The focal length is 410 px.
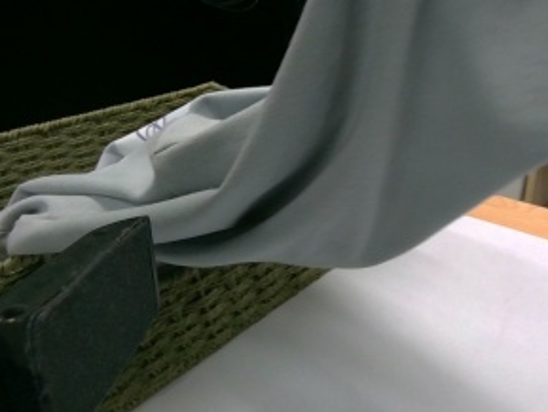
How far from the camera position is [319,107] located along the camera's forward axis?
0.404 ft

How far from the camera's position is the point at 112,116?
0.444 metres

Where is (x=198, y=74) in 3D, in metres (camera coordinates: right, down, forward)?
(-0.236, -0.416, 1.340)

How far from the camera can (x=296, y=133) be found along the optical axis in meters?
0.129

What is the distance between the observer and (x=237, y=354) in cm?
28.0

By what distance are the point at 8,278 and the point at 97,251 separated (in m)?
0.149

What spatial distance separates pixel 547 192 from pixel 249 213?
1.586 m

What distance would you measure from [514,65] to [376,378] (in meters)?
0.200

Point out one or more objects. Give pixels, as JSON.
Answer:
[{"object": "garment", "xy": [410, 118]}, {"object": "basket", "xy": [33, 175]}]

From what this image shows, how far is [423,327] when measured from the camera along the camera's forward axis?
27.3 centimetres

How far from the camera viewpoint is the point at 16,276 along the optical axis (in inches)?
7.74

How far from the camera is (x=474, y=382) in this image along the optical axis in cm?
22.9

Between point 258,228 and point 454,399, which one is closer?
point 258,228

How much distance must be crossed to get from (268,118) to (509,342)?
22.7cm

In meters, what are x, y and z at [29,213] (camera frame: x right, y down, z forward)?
(-0.113, 0.004, 0.205)

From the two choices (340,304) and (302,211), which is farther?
(340,304)

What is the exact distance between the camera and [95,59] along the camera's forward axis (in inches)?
44.91

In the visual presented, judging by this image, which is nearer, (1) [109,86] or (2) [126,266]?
(2) [126,266]
